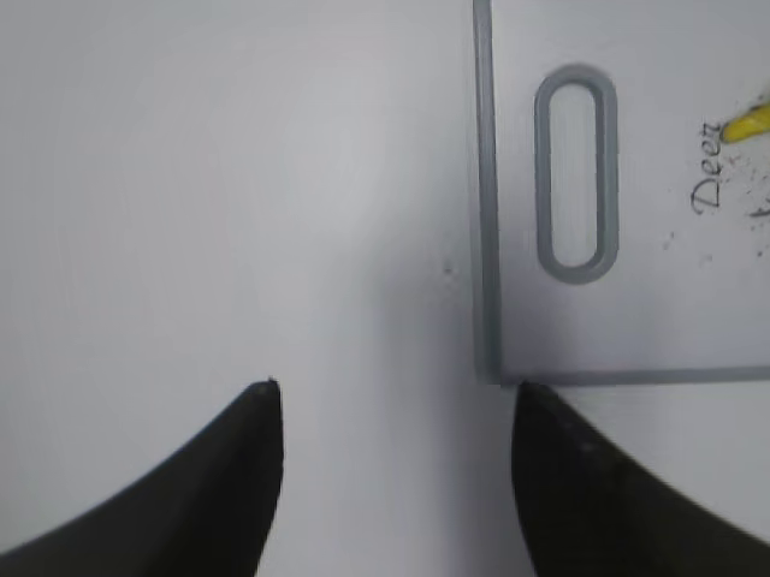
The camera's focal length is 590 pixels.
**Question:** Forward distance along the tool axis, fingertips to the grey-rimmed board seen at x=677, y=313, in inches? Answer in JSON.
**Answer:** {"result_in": 7.1}

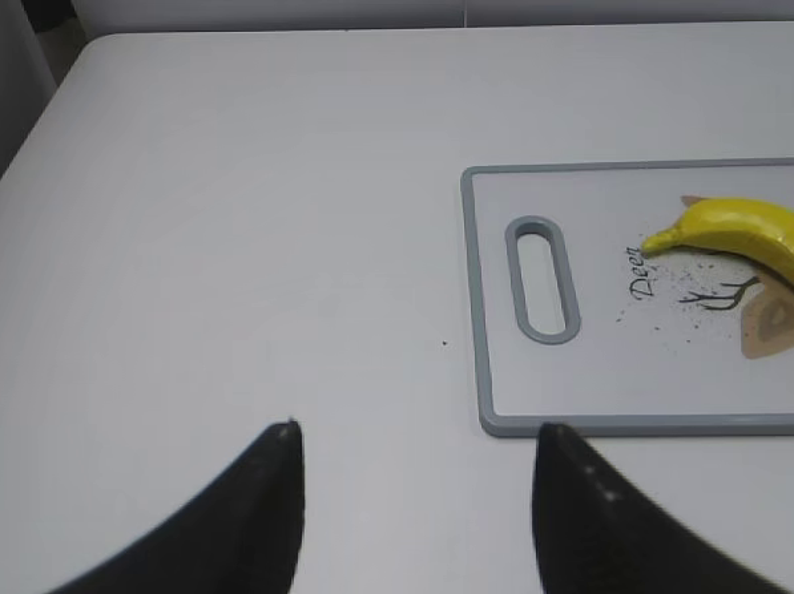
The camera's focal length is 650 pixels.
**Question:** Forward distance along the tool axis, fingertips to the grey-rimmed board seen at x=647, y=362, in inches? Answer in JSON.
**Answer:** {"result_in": 10.0}

